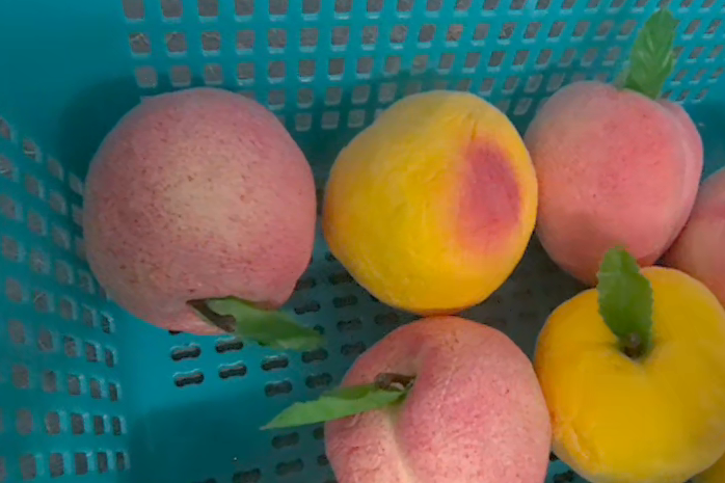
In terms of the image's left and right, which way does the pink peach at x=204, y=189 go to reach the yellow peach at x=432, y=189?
right
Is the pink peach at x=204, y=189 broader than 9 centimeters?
no
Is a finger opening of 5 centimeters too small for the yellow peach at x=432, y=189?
yes
